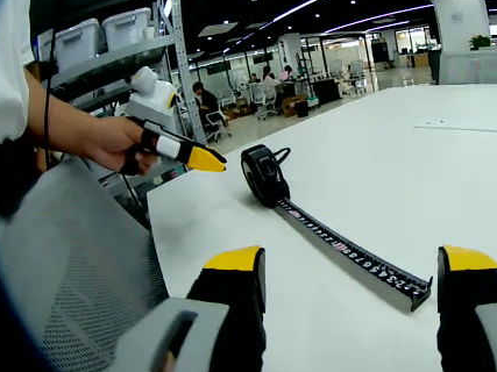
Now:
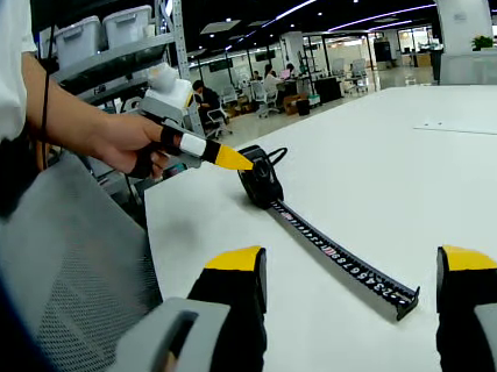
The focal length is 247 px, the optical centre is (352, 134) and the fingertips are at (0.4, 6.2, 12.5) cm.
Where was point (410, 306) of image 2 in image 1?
[423, 296]
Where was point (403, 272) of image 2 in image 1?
[413, 265]
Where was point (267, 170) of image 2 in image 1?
[273, 169]
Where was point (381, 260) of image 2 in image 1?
[391, 254]
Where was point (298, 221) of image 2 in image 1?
[306, 218]
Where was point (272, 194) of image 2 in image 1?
[279, 193]
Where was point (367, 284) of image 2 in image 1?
[379, 277]
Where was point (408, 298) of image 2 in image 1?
[422, 288]
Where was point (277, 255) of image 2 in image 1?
[286, 252]
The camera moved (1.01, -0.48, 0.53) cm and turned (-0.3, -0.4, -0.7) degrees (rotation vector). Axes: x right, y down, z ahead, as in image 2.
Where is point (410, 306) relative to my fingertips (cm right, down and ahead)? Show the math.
In image 1: (423, 296)
Lens distortion: too large to triangulate
Depth by eye ≈ 14.9 cm
Right of the camera ≈ 4.3 cm
Down from the camera ≈ 12.9 cm
From the fingertips = (right, down, depth) - fingertips = (4.3, 12.9, 14.9) - (0.4, 6.2, 12.5) = (3.9, 6.7, 2.4) cm
Would the fingertips close on that exact spot? no
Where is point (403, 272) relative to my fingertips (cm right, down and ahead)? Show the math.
In image 1: (413, 265)
Lens distortion: too large to triangulate
Depth by eye ≈ 19.4 cm
Right of the camera ≈ 4.6 cm
Down from the camera ≈ 12.4 cm
From the fingertips = (right, down, depth) - fingertips = (4.6, 12.4, 19.4) - (0.4, 6.2, 12.5) = (4.2, 6.2, 6.9) cm
Would the fingertips close on that exact spot? no
